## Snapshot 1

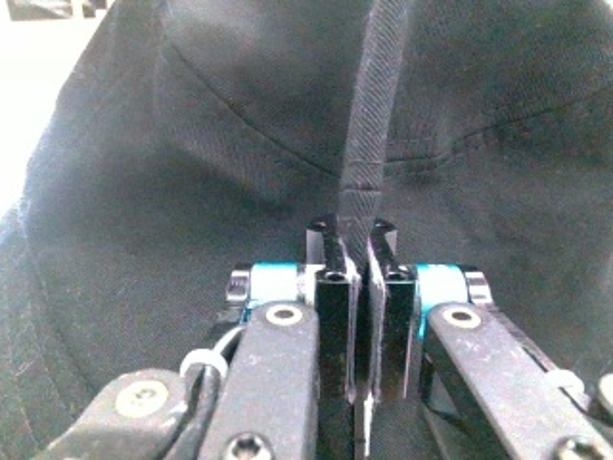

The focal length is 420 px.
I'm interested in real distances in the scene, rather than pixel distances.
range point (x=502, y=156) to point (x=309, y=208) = 3 in
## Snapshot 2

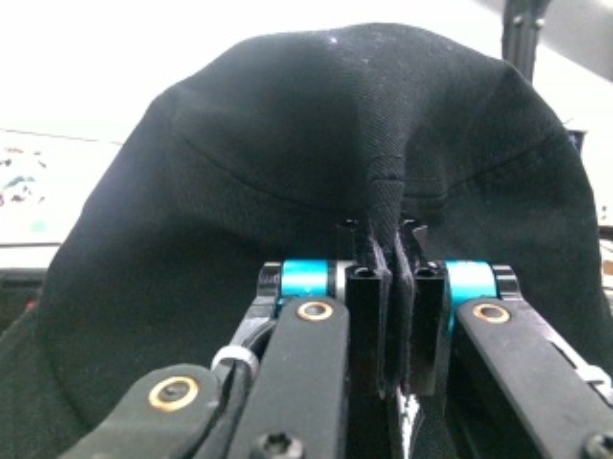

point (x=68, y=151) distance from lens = 57 in
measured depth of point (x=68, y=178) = 57 in
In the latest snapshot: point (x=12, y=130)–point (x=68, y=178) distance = 8 in
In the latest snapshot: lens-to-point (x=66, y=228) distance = 57 in
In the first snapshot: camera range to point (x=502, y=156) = 6 in
